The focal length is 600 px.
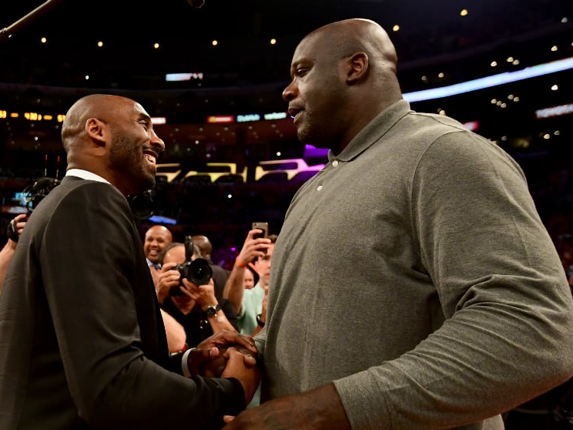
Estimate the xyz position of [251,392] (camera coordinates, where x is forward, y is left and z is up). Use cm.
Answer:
(150, 9, -44)

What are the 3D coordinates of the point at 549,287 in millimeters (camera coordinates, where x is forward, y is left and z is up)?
(1006, -434, -120)

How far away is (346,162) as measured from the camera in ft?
4.83

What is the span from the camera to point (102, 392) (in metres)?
1.35

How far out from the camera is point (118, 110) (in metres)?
1.96

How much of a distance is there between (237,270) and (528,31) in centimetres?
1863

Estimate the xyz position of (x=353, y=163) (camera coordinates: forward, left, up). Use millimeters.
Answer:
(1425, -157, 121)

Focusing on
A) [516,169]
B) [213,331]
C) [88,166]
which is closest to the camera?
[516,169]

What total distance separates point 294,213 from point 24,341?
2.54ft

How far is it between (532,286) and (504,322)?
8 cm

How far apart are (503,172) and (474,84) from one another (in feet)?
69.9

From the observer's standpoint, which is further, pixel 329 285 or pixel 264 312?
pixel 264 312

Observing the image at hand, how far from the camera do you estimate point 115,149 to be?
193 cm

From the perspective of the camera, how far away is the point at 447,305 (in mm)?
1100

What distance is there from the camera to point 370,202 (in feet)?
4.10

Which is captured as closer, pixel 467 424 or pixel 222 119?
pixel 467 424

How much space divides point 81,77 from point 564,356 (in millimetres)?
27148

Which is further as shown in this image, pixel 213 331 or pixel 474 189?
pixel 213 331

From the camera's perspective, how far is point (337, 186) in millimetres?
1392

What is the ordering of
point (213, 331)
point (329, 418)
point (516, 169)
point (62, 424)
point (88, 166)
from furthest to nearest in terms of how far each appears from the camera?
point (213, 331) > point (88, 166) > point (62, 424) > point (516, 169) > point (329, 418)

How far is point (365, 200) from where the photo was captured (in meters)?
1.26

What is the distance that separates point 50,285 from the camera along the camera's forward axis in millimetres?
1454

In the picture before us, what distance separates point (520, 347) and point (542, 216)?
58.6ft
